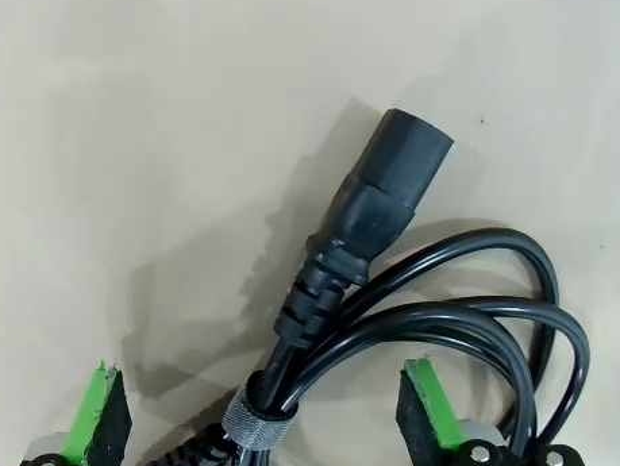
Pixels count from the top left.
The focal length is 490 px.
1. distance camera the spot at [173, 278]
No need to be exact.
0.14 m
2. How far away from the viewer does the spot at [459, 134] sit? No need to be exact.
0.13 m
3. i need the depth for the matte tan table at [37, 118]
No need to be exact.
0.12 m
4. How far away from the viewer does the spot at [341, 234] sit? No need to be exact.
0.11 m
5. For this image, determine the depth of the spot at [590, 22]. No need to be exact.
0.12 m
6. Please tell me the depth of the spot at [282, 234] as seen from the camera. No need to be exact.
0.14 m
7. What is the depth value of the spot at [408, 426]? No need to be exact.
0.13 m
